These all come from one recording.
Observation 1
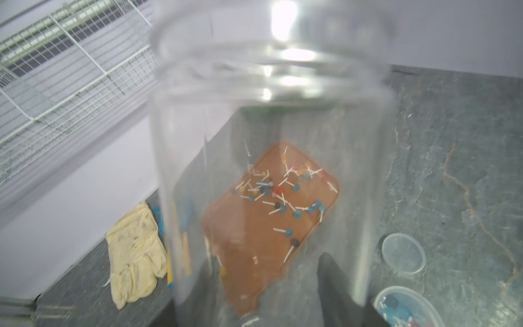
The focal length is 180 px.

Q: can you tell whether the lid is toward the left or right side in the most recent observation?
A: right
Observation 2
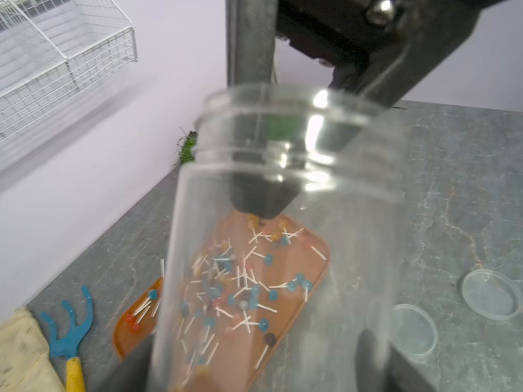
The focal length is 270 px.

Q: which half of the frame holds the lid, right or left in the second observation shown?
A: right
